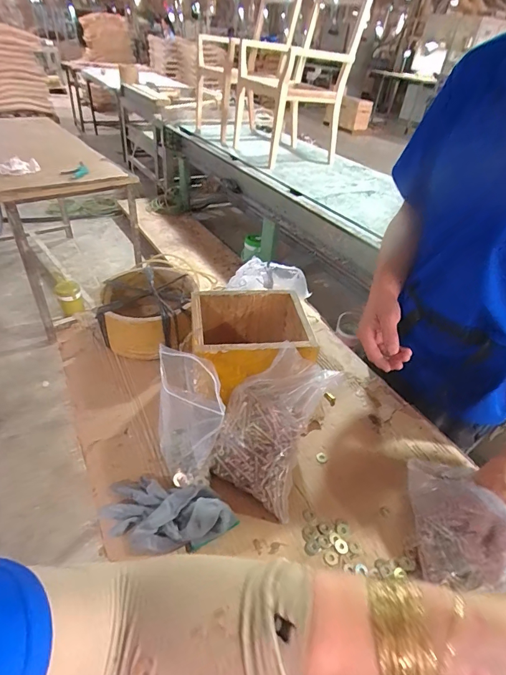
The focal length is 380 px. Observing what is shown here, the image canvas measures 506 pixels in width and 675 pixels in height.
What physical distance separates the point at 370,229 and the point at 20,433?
189.4 cm

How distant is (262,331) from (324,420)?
22.5 cm

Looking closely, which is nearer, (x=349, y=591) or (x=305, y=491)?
(x=349, y=591)

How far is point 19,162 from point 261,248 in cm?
151.6

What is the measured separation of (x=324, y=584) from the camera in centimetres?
24.2

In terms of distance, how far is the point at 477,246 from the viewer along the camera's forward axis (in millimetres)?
614

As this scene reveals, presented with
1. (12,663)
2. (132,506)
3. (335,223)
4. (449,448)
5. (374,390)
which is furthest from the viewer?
(335,223)

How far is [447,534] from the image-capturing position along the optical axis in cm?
55.0

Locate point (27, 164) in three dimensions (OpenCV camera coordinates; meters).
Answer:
(-1.050, -0.806, 1.781)

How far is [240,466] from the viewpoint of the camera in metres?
0.584

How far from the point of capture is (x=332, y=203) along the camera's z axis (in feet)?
7.465

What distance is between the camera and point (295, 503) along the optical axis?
0.605 metres

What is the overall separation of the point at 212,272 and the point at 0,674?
2.642m

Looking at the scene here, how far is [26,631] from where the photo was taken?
19.3cm

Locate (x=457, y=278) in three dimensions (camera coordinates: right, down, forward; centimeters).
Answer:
(34.9, -10.1, 65.3)

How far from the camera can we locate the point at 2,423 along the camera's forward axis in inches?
65.79

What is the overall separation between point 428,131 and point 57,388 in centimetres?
183.6

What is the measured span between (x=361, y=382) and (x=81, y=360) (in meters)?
0.616

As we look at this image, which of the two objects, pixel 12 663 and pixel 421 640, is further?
pixel 421 640

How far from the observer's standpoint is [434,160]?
2.350 feet

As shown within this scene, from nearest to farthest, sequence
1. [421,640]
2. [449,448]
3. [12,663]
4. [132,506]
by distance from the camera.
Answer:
1. [12,663]
2. [421,640]
3. [132,506]
4. [449,448]

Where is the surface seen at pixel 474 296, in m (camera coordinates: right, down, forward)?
(0.362, -0.067, 0.625)
